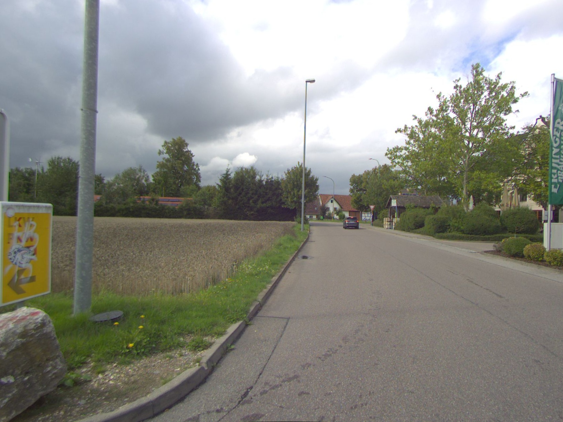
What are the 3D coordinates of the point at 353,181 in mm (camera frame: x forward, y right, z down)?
(69257, 14355, -5755)

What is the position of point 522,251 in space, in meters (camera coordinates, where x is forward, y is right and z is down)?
(12.18, 8.61, 1.40)

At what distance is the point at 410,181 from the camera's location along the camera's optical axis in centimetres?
5382

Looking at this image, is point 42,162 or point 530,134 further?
point 42,162

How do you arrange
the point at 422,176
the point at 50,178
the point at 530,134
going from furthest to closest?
the point at 50,178, the point at 422,176, the point at 530,134

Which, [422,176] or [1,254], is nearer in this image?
[1,254]

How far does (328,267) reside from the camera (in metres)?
10.2

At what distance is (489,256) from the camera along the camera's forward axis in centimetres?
1341

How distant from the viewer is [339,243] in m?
18.9

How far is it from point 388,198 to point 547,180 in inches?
1138

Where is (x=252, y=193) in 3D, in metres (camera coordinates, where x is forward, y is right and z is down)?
(57.76, -4.86, -2.86)

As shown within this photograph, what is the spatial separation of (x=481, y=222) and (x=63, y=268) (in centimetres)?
2381

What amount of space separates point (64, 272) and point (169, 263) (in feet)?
6.29

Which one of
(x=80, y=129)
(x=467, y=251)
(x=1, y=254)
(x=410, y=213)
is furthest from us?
(x=410, y=213)

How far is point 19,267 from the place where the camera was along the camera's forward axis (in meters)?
3.65

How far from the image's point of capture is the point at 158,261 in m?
8.64

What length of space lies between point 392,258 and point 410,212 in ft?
64.0

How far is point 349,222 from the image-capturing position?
43492 millimetres

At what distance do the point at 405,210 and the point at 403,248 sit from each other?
58.4 ft

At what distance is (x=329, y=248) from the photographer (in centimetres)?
1590

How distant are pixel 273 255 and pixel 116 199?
54100mm

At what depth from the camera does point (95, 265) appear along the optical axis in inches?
286

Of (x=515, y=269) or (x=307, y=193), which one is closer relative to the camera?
(x=515, y=269)
